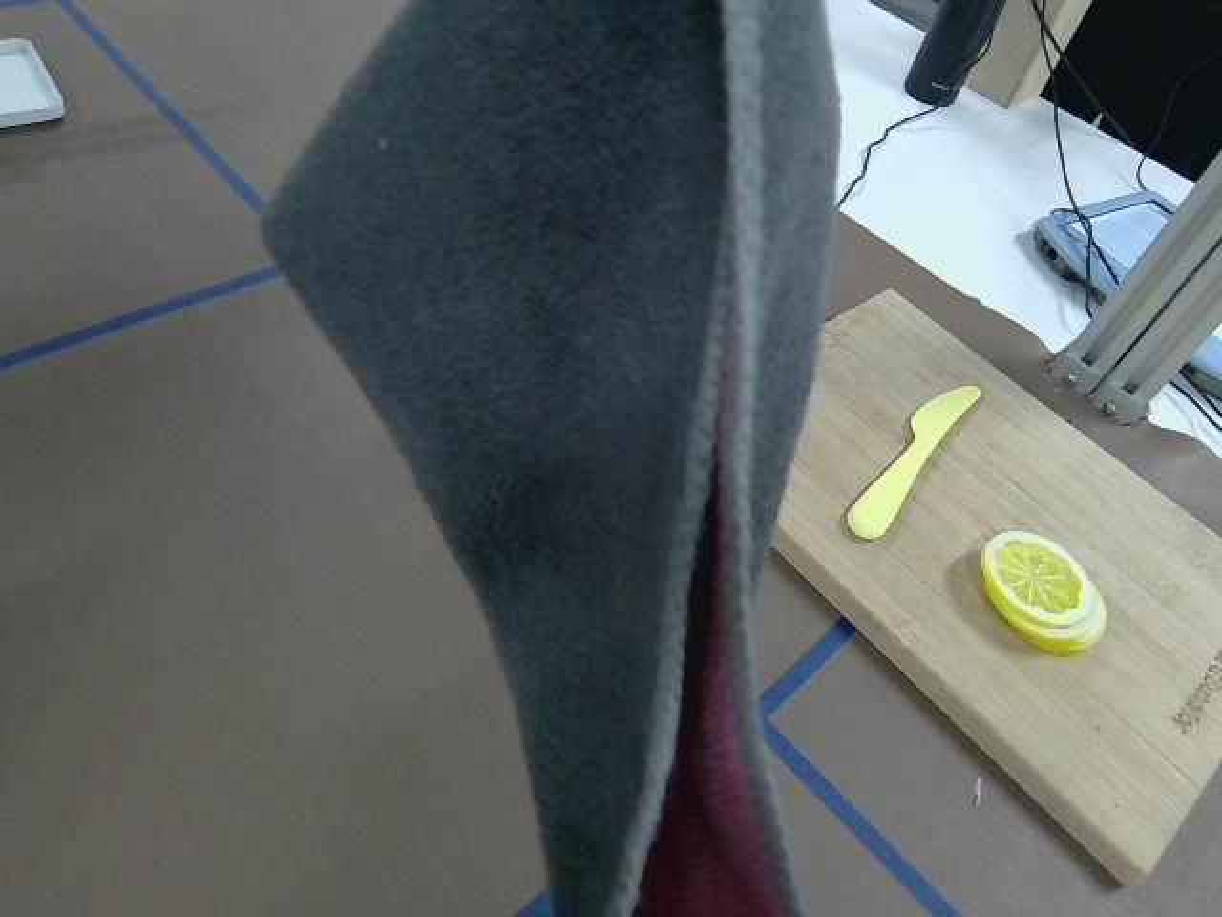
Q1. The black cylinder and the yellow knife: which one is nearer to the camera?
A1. yellow knife

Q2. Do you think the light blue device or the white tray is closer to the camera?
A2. white tray

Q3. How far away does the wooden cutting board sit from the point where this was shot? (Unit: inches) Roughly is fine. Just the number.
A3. 17

